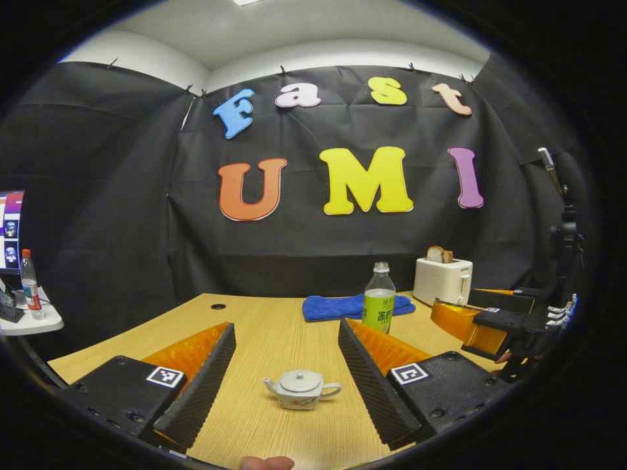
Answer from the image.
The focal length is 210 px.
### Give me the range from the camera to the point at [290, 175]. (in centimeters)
80.0 cm

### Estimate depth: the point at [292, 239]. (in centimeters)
75.8 cm

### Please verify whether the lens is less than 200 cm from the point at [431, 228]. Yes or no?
Yes

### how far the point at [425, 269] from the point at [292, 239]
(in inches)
19.0 in

